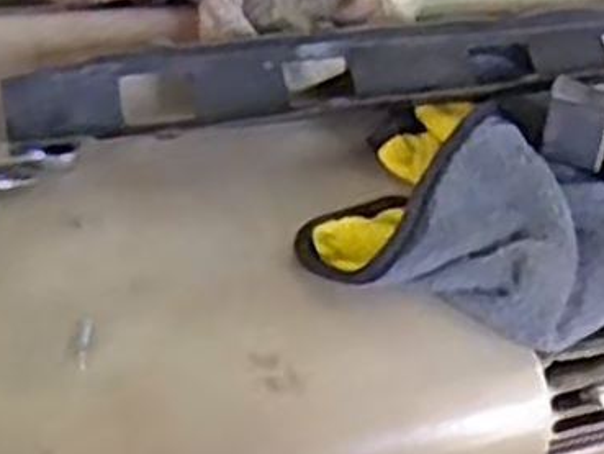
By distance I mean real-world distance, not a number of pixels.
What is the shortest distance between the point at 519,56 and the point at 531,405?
0.540 feet

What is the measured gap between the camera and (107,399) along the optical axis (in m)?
0.415

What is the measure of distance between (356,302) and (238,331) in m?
0.045

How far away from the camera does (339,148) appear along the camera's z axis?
1.665 ft

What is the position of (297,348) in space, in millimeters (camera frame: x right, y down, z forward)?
(-2, 43, 434)

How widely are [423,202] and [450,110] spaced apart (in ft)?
0.213

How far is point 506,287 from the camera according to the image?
0.443m

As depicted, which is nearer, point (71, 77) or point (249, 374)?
point (249, 374)

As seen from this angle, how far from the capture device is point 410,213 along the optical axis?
0.460 metres

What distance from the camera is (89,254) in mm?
458

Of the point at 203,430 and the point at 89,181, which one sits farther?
the point at 89,181

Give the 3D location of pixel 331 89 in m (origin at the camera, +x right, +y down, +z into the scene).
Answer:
(0.013, -0.059, 0.513)

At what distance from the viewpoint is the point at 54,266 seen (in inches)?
17.76

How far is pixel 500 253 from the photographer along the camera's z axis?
0.445 meters

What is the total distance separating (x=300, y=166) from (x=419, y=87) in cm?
6.5

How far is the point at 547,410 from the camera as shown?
45.1 cm

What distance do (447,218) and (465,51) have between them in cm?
10.2

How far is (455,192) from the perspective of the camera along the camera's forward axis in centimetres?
46.5

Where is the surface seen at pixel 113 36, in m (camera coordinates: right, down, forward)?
(-0.079, -0.079, 0.503)

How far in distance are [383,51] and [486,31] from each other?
0.048m
